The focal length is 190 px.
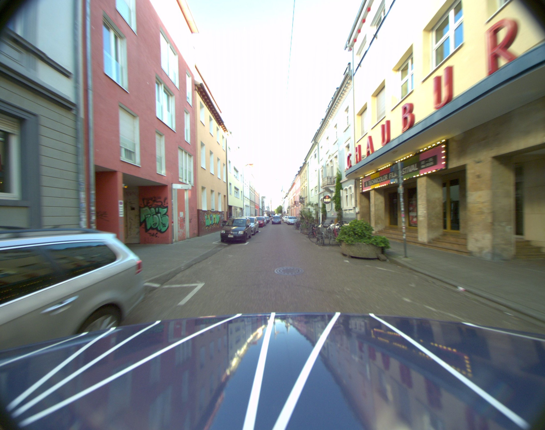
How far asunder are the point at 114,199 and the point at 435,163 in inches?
466

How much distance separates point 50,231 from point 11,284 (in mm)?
4844

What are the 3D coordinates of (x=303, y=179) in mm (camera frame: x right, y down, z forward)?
(6881, -8684, 44057)

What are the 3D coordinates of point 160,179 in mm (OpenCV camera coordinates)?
(-5569, -1865, 9424)

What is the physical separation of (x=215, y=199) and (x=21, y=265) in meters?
16.2

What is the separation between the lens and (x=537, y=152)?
4.41 m

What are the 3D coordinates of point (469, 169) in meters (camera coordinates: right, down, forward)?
(6.08, -1.50, 5.95)

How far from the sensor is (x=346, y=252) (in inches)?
276

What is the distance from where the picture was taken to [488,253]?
215 inches

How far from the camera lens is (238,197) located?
29.2 metres

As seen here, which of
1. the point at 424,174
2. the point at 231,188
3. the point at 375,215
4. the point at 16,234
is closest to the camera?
the point at 16,234

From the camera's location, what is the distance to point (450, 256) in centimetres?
660

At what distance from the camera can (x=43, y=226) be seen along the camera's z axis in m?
4.67

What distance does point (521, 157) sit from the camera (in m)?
4.93

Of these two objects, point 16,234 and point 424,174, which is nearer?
point 16,234

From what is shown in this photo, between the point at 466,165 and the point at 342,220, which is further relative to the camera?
the point at 342,220

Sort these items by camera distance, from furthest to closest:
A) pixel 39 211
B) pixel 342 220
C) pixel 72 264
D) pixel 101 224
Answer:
pixel 342 220
pixel 101 224
pixel 39 211
pixel 72 264

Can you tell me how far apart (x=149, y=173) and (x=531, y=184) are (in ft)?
45.2

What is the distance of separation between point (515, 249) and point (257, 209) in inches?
2136

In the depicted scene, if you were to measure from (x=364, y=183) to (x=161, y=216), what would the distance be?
12.6m

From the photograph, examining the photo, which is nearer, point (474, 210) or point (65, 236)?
point (65, 236)

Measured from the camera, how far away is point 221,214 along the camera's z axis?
19201 millimetres

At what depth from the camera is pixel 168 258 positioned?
7846 mm
